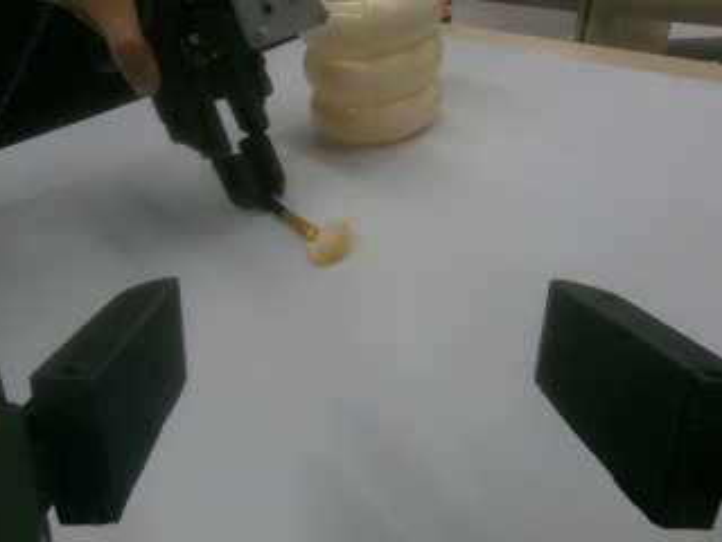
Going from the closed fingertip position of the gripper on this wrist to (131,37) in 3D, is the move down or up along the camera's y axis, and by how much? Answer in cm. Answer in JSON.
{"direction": "up", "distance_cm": 12.3}

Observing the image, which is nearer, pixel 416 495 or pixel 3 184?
pixel 416 495

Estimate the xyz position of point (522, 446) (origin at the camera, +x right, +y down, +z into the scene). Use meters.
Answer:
(0.059, 0.064, 0.186)

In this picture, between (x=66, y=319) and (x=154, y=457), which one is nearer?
(x=154, y=457)

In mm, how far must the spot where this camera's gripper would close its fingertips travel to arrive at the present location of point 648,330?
56

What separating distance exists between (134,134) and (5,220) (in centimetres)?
13.9

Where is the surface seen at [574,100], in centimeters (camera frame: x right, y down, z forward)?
(16.4, -13.2, 39.5)

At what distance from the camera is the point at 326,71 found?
34.2cm

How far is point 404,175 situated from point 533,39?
0.352 metres

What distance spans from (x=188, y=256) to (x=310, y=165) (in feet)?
0.384

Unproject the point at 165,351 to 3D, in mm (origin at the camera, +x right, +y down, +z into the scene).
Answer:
(-35, 14, 86)

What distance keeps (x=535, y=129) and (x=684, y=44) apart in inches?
91.61

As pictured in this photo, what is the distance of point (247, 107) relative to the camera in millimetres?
299

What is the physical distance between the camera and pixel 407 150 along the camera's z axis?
36.2cm

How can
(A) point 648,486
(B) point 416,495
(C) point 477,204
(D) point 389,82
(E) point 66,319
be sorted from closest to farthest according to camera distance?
(A) point 648,486, (B) point 416,495, (E) point 66,319, (C) point 477,204, (D) point 389,82

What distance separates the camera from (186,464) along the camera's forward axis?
0.618 feet

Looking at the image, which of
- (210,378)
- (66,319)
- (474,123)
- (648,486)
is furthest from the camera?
(474,123)

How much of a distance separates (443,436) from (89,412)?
0.496ft

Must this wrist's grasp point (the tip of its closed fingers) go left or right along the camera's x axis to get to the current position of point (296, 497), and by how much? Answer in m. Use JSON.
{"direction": "left", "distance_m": 0.022}

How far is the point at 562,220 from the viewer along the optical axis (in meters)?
0.285

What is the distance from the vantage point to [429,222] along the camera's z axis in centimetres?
29.4

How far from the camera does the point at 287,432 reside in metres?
0.196

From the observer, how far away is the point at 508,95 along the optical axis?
16.30 inches

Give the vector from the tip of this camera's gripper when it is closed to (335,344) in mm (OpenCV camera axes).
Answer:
(-11, 28, 117)

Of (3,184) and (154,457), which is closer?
(154,457)

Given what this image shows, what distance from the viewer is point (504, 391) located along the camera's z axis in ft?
0.669

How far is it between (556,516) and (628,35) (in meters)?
1.961
